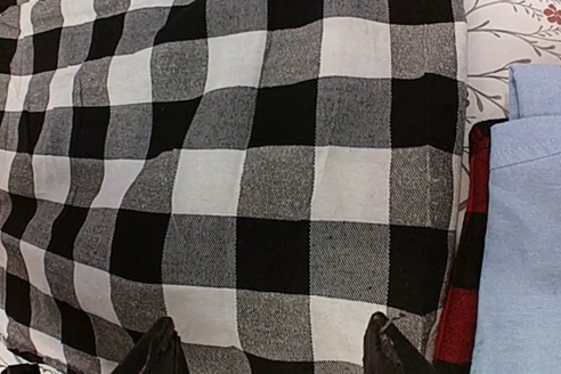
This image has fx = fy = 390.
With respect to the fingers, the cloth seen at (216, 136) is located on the left.
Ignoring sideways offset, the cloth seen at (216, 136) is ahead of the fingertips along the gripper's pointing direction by 137 mm.
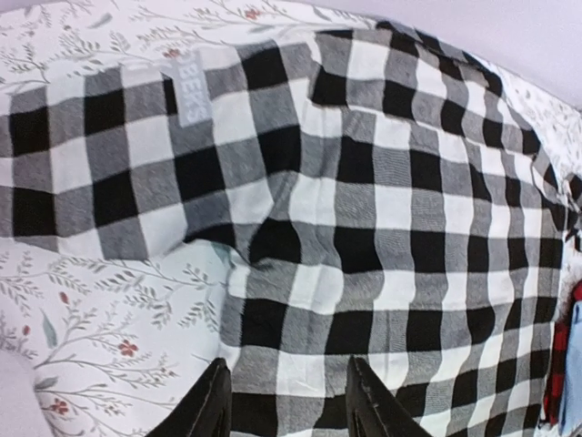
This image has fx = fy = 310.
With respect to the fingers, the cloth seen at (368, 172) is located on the right.
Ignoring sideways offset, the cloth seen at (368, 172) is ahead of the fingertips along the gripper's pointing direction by 194 mm.
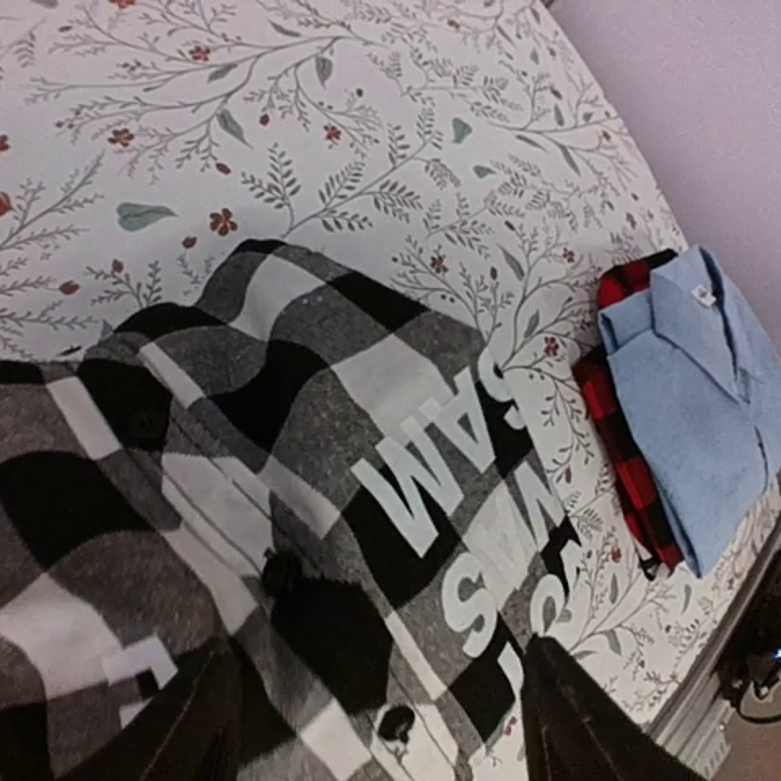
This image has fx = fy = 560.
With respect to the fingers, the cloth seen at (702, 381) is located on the right.
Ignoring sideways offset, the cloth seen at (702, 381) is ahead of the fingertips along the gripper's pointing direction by 276 mm.
